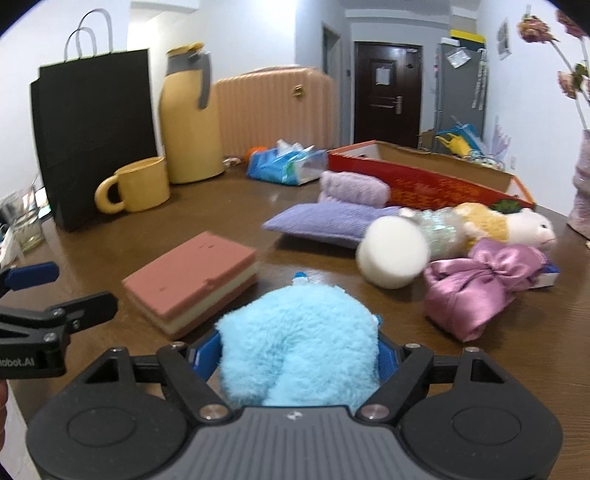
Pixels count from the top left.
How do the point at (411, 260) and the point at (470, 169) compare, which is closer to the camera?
the point at (411, 260)
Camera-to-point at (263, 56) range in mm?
around 2279mm
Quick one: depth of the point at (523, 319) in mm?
around 186mm
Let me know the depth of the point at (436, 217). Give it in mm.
around 247mm
